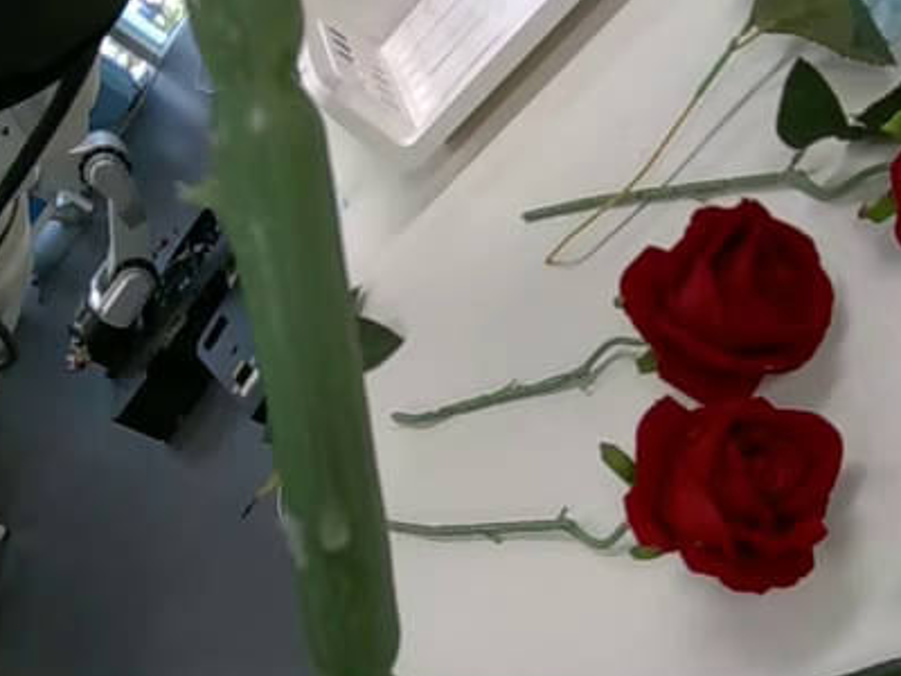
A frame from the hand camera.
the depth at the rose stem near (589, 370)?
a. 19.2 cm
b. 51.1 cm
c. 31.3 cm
b. 51.1 cm
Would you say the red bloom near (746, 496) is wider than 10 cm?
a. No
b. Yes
a. No
